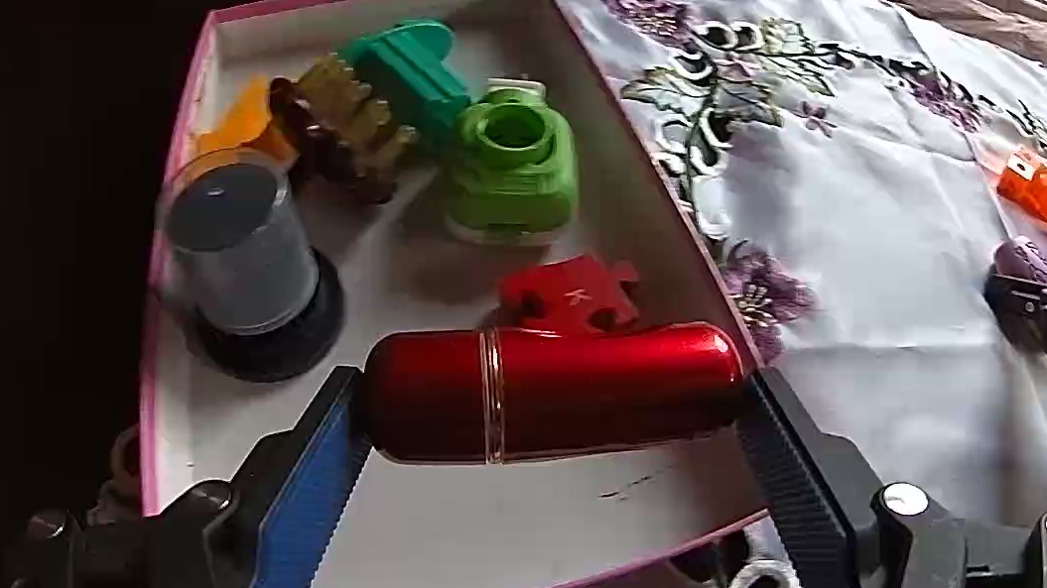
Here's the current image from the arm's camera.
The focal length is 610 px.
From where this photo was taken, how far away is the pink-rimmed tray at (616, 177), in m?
0.254m
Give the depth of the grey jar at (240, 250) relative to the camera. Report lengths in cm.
15.5cm
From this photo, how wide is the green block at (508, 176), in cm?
5.1cm
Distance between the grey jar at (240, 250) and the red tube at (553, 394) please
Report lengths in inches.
4.1in
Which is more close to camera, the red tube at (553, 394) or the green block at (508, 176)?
The red tube
